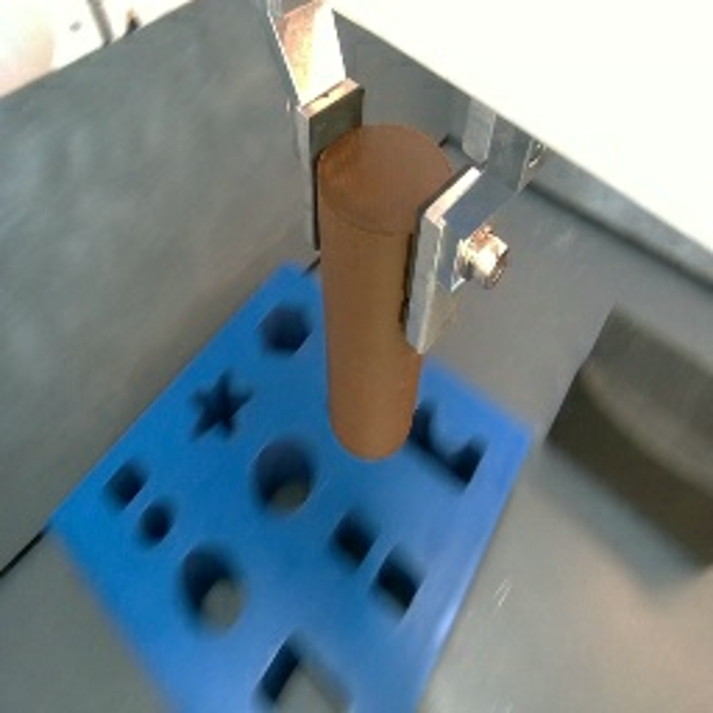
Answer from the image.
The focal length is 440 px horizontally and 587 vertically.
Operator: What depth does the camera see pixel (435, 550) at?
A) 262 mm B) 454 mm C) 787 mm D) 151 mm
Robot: A
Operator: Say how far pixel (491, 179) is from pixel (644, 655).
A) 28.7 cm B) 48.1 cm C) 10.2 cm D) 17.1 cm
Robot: A
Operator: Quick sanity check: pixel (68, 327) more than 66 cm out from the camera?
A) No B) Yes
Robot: A
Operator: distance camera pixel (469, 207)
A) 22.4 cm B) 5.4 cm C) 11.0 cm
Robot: C
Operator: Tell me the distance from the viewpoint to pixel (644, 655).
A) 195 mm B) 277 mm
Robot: B
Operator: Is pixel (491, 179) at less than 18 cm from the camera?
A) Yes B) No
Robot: A
